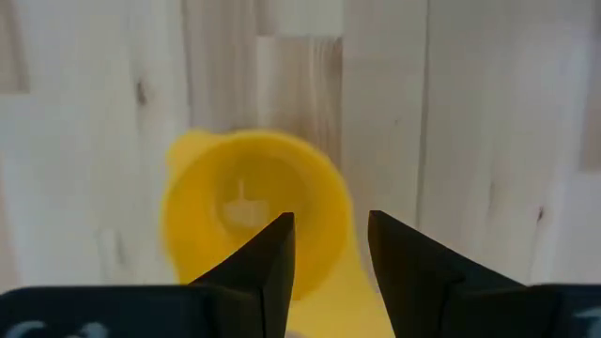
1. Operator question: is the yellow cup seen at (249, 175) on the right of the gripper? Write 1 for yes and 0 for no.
0
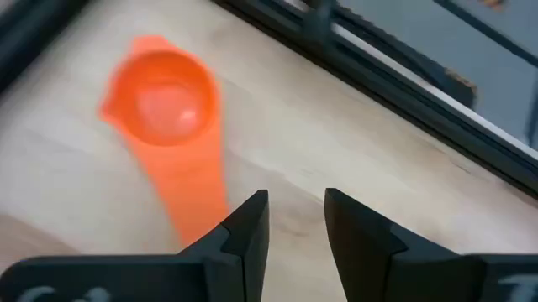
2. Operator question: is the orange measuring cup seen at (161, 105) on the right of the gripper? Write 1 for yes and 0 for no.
0
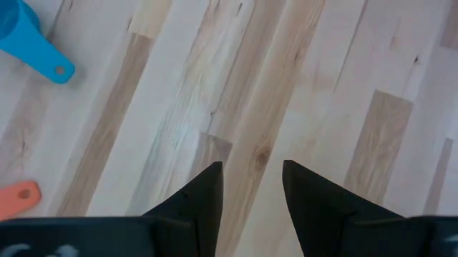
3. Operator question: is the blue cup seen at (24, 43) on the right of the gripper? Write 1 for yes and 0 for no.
0
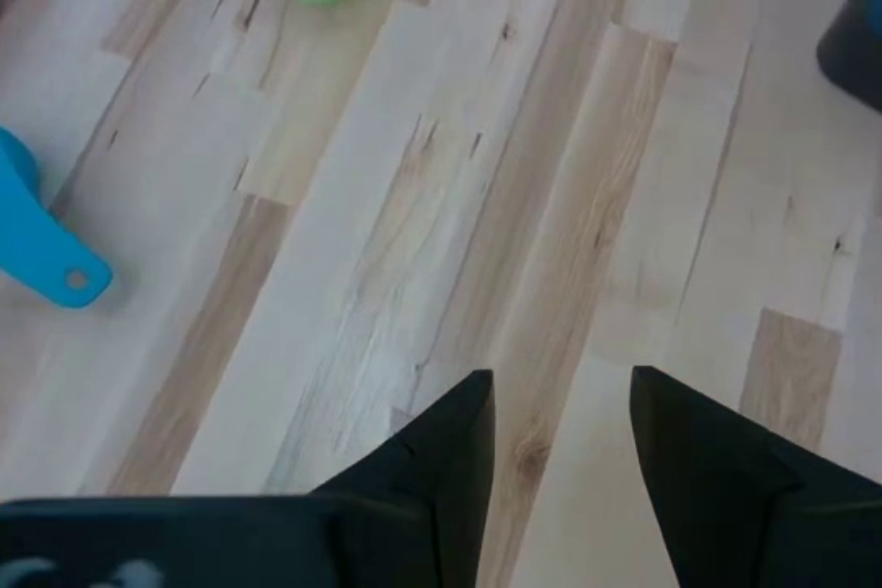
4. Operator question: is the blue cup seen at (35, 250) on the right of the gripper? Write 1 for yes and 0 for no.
0
